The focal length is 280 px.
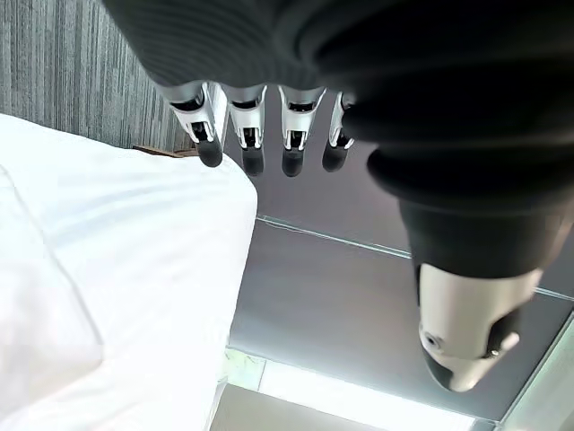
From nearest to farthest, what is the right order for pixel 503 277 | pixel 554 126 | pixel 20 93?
pixel 554 126
pixel 503 277
pixel 20 93

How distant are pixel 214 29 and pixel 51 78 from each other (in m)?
1.010

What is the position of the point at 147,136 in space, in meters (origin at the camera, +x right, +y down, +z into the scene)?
(-0.600, -0.390, 1.166)

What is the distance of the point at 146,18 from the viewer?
2.57 inches

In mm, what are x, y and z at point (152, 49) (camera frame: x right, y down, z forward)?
(-37, -48, 74)

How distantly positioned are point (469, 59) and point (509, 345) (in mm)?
93

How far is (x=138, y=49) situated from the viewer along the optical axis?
76 millimetres

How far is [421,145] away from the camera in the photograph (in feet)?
0.205

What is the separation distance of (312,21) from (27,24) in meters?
1.013

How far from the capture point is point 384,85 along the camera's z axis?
6.0 cm

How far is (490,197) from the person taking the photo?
0.201 ft

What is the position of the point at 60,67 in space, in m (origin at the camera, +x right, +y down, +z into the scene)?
(-0.642, -0.452, 0.773)

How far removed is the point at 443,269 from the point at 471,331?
0.028 meters

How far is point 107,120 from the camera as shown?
96.0 centimetres

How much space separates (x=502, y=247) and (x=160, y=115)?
1398mm

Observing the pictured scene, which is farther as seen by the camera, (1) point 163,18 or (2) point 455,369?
(2) point 455,369

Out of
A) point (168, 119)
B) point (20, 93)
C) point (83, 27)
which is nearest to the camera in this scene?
point (20, 93)

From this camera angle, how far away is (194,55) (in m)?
0.073

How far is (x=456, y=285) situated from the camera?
83 millimetres

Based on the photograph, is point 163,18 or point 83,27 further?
point 83,27

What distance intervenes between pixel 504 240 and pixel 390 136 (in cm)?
3.8

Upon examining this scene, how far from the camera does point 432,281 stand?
89 mm

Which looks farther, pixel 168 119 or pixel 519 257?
pixel 168 119
